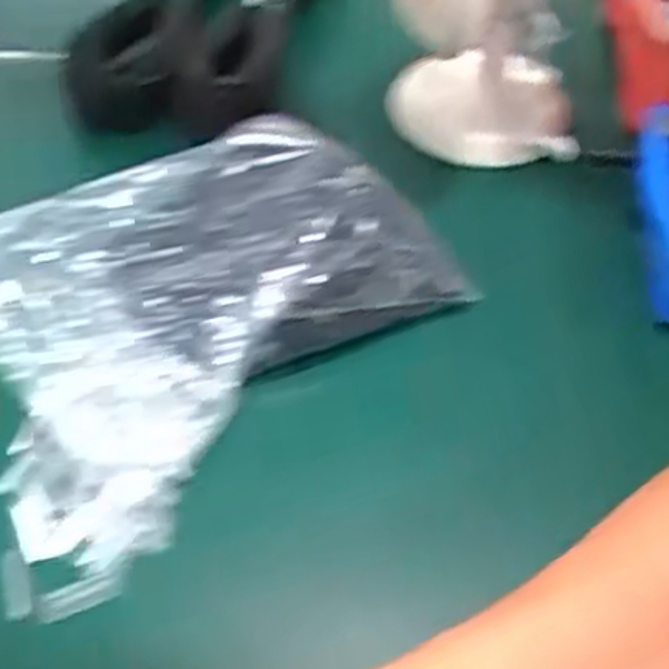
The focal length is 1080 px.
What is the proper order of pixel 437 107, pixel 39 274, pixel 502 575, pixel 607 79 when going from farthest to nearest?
pixel 607 79 → pixel 437 107 → pixel 502 575 → pixel 39 274

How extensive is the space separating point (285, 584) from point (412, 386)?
19.3 cm

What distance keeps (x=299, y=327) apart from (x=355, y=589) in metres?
0.23

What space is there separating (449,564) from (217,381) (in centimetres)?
26.8

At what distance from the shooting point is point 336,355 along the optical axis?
889mm

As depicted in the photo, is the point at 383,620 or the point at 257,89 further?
the point at 257,89

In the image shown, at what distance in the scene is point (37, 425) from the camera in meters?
0.81

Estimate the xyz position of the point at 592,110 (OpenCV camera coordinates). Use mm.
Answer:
(289, -250, 1187)

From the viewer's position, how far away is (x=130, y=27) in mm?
1069

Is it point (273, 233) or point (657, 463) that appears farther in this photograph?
point (657, 463)

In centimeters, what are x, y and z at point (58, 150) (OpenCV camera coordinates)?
(-30.3, -20.1, 118.1)

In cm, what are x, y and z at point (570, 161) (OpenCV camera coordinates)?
(23.0, -16.8, 103.5)

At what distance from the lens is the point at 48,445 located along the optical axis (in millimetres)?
805

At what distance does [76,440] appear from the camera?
805 millimetres

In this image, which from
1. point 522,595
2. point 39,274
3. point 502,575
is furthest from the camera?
point 502,575

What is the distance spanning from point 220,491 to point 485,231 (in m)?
0.33

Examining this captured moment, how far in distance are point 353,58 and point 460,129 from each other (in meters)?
0.19

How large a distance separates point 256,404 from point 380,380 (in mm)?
107

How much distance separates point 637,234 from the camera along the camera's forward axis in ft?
3.26

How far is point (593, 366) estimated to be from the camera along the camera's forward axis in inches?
36.93

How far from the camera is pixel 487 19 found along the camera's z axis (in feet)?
2.95

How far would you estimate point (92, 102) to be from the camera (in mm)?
1016
